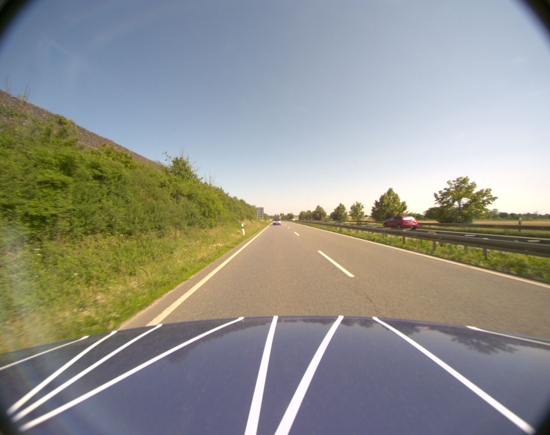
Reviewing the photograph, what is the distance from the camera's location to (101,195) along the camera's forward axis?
7.78 metres

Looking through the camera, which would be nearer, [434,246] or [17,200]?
[17,200]

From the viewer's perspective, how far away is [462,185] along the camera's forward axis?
76.6 feet

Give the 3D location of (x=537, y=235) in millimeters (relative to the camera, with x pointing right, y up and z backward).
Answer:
(17066, -1024, -12604)

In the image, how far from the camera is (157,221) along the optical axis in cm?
1039

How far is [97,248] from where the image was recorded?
270 inches

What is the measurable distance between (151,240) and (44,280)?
16.0 feet

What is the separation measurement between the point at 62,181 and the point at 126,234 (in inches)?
114

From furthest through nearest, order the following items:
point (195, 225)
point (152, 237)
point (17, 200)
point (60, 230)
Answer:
point (195, 225)
point (152, 237)
point (60, 230)
point (17, 200)

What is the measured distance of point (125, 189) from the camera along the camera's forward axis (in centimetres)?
921

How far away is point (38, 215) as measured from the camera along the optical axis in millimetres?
5060

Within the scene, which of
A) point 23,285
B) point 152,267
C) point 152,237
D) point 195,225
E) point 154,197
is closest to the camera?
point 23,285

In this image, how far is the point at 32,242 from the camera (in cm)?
528

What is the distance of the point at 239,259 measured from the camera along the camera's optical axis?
25.9ft

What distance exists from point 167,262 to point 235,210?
25.1 meters

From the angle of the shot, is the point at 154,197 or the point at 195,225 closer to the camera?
the point at 154,197

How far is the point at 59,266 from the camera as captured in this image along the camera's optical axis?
5357 millimetres

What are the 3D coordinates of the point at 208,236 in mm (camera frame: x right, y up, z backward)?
(-5024, -1221, -14390)

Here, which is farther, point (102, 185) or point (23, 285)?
point (102, 185)

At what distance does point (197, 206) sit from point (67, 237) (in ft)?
37.3

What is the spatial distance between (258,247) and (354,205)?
47123 mm

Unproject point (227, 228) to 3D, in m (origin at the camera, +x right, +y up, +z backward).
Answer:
(-5.62, -1.01, -22.31)

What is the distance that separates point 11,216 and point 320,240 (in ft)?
42.2
